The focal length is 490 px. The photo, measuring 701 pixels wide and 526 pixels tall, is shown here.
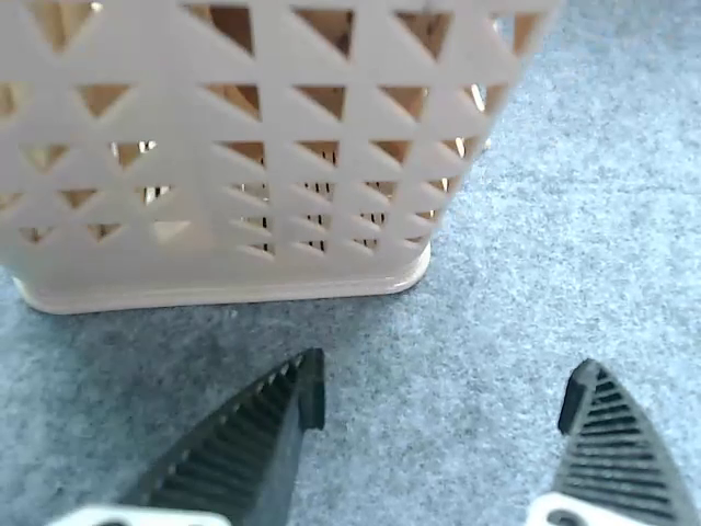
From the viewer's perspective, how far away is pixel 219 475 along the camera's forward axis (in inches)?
3.29

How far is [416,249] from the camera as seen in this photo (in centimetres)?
16.9

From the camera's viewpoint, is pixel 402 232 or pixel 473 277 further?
pixel 473 277

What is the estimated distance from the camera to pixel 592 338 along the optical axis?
0.614 feet

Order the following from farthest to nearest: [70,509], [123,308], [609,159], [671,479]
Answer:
1. [609,159]
2. [123,308]
3. [70,509]
4. [671,479]

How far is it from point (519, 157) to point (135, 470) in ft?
0.623

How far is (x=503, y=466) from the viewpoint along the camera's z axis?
16.5 centimetres

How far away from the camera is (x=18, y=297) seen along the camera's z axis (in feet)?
0.549

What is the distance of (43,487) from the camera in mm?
147

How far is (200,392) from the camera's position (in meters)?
0.163

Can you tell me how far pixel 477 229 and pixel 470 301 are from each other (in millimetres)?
32

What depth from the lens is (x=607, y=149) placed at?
227mm

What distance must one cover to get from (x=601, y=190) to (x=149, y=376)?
19.5cm

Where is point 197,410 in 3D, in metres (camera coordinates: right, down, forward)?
(-0.053, 0.048, 0.162)

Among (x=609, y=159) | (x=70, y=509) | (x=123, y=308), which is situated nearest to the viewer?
(x=70, y=509)

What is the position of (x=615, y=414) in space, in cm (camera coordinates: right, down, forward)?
(4.7, 2.8, 9.2)

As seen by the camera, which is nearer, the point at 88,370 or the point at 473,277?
the point at 88,370

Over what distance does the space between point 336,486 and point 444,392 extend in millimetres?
47

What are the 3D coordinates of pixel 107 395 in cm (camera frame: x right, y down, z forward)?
(-8.1, 4.2, 16.0)

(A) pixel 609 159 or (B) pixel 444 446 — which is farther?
(A) pixel 609 159

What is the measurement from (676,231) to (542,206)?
0.059 meters

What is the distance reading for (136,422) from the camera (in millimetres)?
157

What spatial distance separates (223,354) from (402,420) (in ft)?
0.212
